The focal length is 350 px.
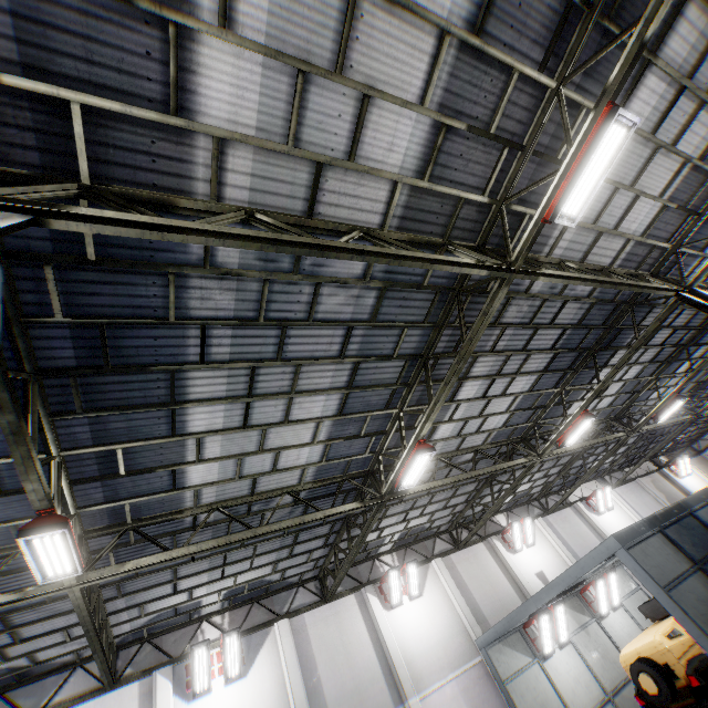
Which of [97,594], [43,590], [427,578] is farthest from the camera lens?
[427,578]

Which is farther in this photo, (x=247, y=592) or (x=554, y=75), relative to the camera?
(x=247, y=592)

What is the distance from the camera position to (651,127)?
7367 millimetres

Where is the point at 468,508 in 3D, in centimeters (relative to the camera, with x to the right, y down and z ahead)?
(582, 784, 1798)

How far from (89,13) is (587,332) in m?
13.6

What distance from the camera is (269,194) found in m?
5.20

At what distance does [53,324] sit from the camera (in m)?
5.12

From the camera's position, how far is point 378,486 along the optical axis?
11102 mm

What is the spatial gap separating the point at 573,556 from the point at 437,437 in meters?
15.2

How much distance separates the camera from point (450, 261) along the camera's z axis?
5.85m

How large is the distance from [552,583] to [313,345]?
35.0 feet

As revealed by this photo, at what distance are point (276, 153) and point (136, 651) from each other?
1620 cm

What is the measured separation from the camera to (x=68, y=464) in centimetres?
672

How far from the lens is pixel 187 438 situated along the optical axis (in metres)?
7.44

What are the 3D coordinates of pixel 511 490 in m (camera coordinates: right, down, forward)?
(6.96, 6.03, 15.62)

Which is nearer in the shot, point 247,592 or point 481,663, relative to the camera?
point 247,592

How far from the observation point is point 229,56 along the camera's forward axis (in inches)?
162

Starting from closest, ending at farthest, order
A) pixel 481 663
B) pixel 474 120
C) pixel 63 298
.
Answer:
1. pixel 63 298
2. pixel 474 120
3. pixel 481 663

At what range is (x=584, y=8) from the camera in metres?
5.29

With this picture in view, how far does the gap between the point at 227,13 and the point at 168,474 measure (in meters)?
8.12

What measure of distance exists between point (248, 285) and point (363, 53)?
3.61m

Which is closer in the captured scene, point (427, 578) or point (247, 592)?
point (247, 592)

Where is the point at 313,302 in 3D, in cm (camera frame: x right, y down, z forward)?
(-75, -96, 660)
